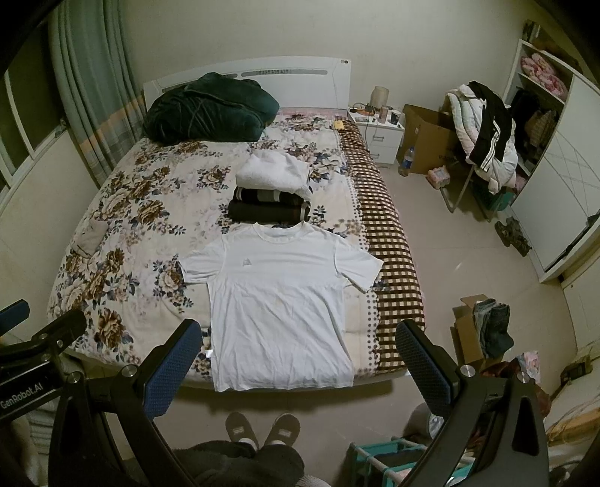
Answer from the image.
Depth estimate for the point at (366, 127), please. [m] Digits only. 1.71
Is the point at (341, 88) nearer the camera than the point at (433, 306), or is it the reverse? point at (433, 306)
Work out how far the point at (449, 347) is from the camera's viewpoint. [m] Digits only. 1.20
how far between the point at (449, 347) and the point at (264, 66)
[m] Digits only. 2.48
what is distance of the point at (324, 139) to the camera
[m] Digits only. 1.39
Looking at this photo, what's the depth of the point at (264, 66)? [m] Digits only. 1.37
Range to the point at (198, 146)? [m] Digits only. 1.28
